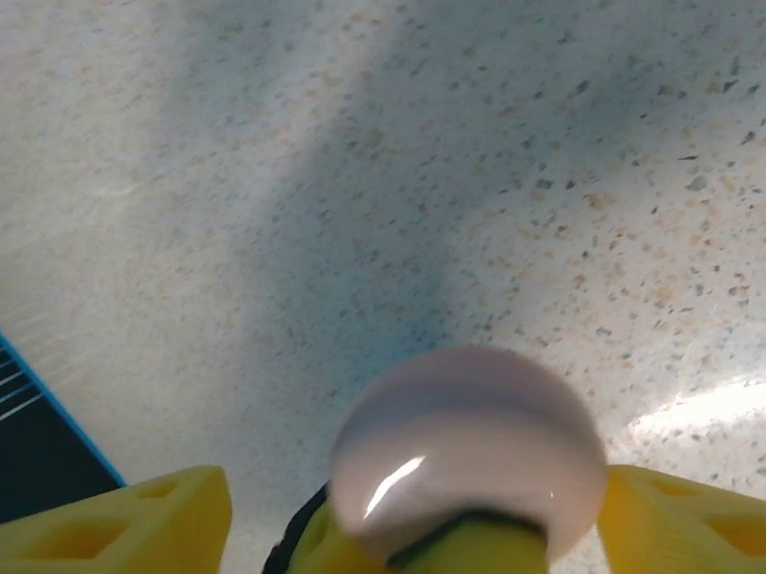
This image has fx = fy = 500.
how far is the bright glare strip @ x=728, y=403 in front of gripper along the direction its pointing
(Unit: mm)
The bright glare strip @ x=728, y=403: 53 mm.

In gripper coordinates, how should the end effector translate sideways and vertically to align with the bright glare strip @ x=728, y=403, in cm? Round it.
Move 10 cm to the right and 2 cm down.

